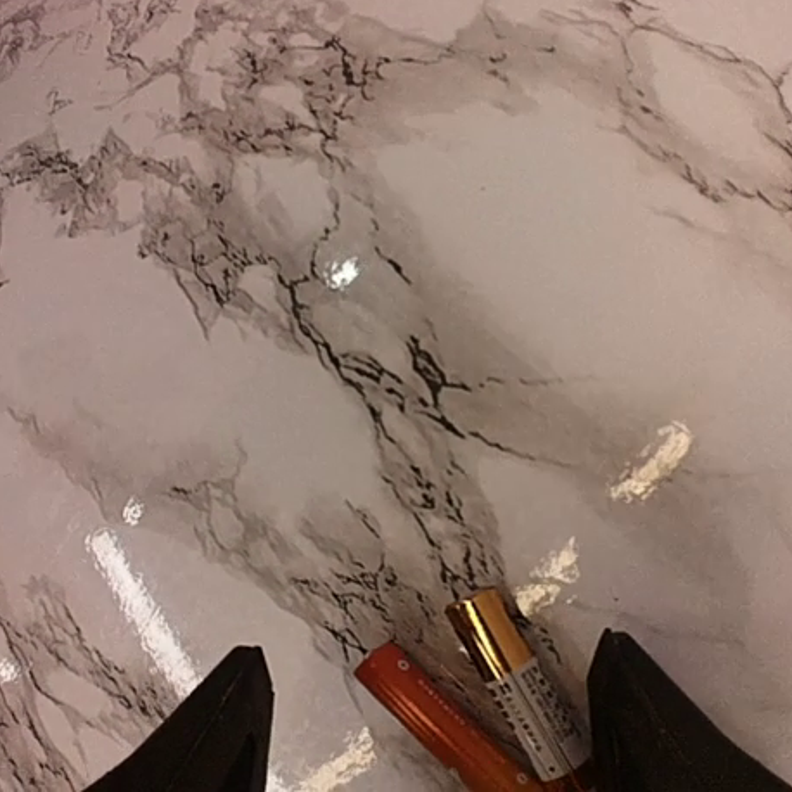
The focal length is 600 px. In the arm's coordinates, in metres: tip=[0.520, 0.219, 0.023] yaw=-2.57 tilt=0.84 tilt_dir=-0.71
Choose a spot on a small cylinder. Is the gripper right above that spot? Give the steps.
Small cylinder: at (388, 671)
Going straight down, the gripper lands at: (451, 660)
Offset right in the picture ≈ -0.010 m
Offset up in the picture ≈ -0.002 m
Picture right, in the arm's axes = (cos(yaw), sin(yaw)) = (cos(-2.57), sin(-2.57)) = (-0.841, -0.541)
Picture up, in the arm's axes = (-sin(yaw), cos(yaw)) = (0.541, -0.841)
Move = offset right * picture right + offset up * picture up = -0.010 * (-0.841, -0.541) + (-0.002) * (0.541, -0.841) = (0.007, 0.007) m
New position = tip + move = (0.520, 0.219) + (0.007, 0.007) = (0.527, 0.226) m
Length of the move = sqrt(0.007^2 + 0.007^2) = 0.010 m
Lined up (within 0.02 m)? 0.010 < 0.02, so yes
